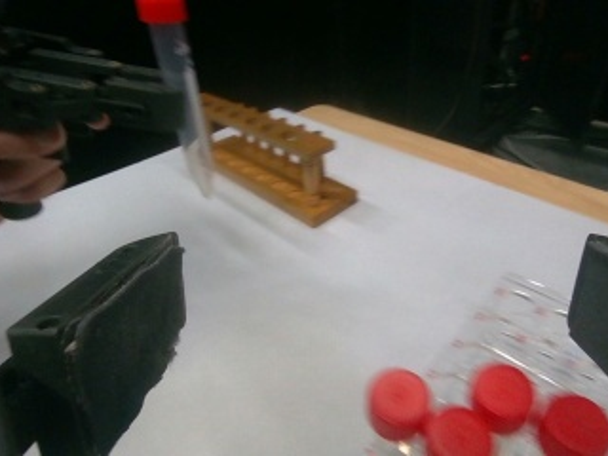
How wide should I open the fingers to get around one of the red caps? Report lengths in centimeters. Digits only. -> 2.0
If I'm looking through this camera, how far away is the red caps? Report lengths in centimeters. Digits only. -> 13.1
